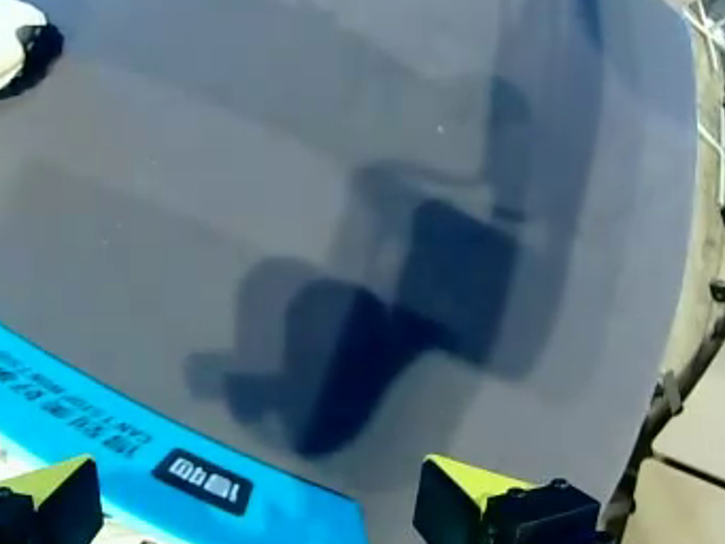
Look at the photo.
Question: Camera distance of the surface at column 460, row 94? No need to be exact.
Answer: 35 centimetres

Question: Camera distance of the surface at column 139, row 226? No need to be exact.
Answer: 31 centimetres

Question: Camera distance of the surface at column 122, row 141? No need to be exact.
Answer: 31 centimetres

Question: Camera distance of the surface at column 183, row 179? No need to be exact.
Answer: 31 centimetres

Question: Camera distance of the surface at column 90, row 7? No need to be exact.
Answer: 32 centimetres

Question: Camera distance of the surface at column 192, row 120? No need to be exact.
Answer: 32 centimetres

